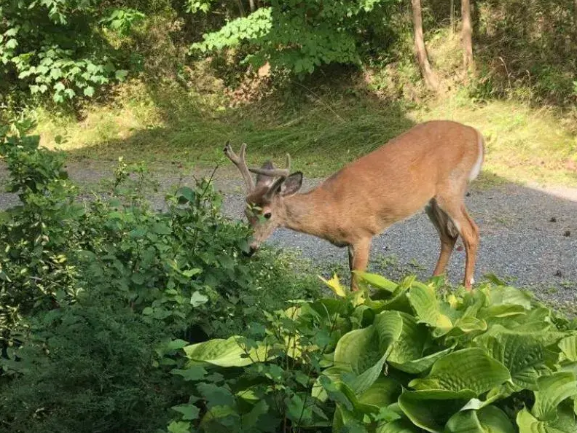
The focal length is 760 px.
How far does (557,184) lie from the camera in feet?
27.6

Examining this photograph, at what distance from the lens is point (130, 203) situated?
4018 mm

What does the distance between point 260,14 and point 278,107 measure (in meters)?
1.78

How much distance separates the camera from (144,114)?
13444mm

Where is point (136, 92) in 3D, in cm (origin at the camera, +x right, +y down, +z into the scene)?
(-270, -223, 1391)

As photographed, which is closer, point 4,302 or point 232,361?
point 232,361

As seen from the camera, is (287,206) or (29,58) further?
(29,58)

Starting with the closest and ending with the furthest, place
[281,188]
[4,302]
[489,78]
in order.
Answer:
[4,302], [281,188], [489,78]

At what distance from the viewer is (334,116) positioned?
12123 millimetres

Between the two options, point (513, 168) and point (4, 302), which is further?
point (513, 168)

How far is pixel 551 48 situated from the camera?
11286 millimetres

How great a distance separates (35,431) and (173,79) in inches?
482

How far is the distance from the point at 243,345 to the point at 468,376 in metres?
0.75

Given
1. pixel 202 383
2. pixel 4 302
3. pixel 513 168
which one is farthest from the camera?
pixel 513 168

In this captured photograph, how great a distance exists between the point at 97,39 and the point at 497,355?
11.8 m

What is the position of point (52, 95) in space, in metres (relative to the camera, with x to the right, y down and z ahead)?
(-3.97, -2.05, 13.22)

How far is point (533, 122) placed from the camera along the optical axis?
10.1 m

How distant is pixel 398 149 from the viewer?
5572 millimetres

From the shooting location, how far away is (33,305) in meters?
3.35

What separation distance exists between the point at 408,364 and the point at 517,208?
5.29m

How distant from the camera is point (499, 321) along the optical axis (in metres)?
3.09

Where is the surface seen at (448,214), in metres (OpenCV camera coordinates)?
(1.21, -0.01, 5.70)

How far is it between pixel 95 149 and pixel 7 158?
8603 millimetres
